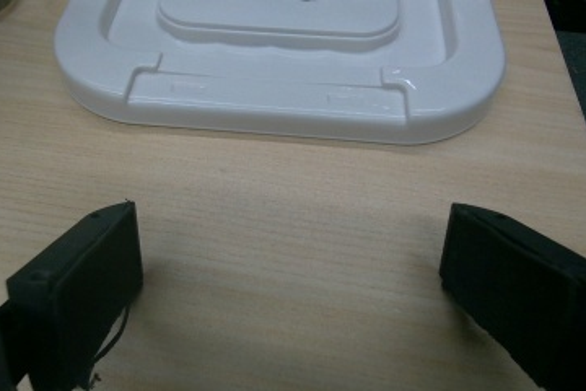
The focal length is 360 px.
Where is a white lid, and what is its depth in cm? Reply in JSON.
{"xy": [280, 74], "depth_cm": 13.2}
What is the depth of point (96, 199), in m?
0.117
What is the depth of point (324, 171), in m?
0.120
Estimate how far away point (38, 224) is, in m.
0.112
